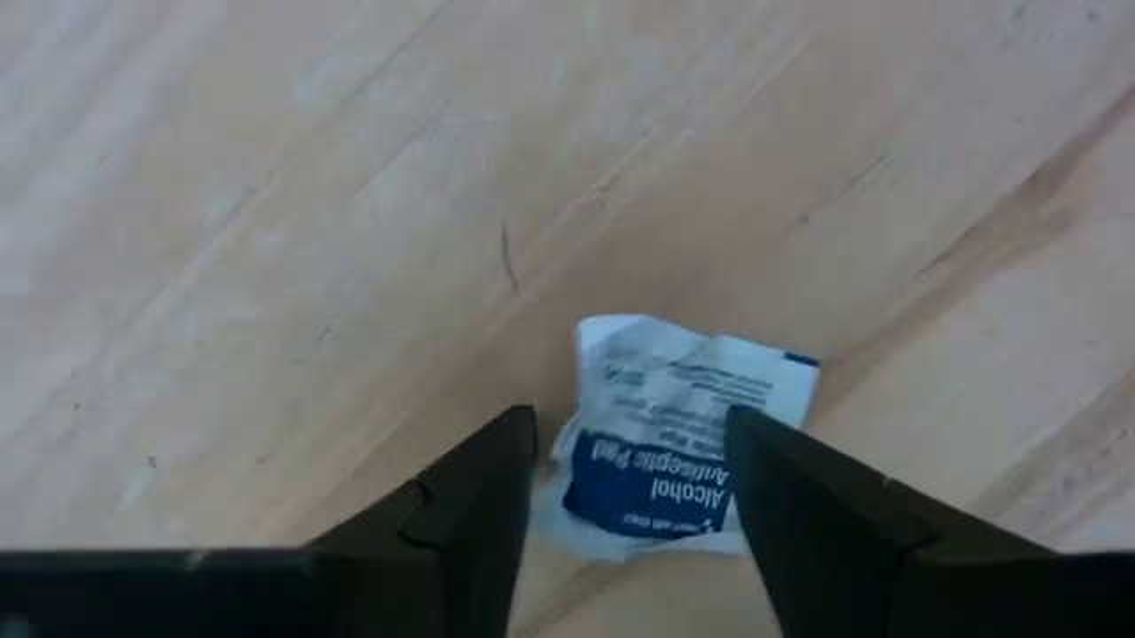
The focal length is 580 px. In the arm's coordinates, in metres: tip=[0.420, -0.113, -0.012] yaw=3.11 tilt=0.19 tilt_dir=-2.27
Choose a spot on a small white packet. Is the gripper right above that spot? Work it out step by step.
Small white packet: pixel (635, 497)
Spot straight below the gripper: (625, 424)
Offset right in the picture ≈ 0.000 m
Offset up in the picture ≈ -0.012 m
Picture right, in the arm's axes = (cos(yaw), sin(yaw)) = (cos(3.11), sin(3.11)) = (-1.000, 0.032)
Picture up, in the arm's axes = (-sin(yaw), cos(yaw)) = (-0.032, -1.000)
Move = offset right × picture right + offset up × picture up = 0.000 × (-1.000, 0.032) + (-0.012) × (-0.032, -1.000) = (0.000, 0.012) m
Goal = tip + move = (0.420, -0.113) + (0.000, 0.012) = (0.420, -0.101) m
Distance to move = √(0.000² + 0.012²) = 0.012 m
Lined up (within 0.02 m)? 0.012 < 0.02, so yes
